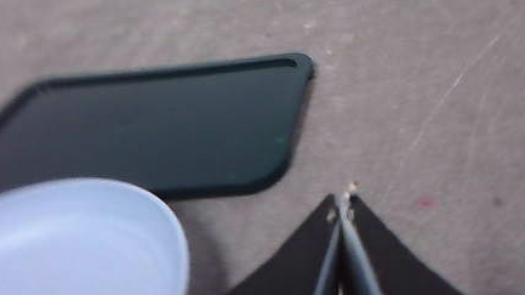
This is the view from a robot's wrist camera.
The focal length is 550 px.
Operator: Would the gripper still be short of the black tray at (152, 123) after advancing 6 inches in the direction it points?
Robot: Yes
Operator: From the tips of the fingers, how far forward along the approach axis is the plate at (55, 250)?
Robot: Approx. 16.6 centimeters
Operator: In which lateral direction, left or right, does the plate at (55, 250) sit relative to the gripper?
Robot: Left
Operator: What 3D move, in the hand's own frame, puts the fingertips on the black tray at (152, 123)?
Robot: Left by 14.3 centimeters, down by 9.1 centimeters, forward by 27.4 centimeters
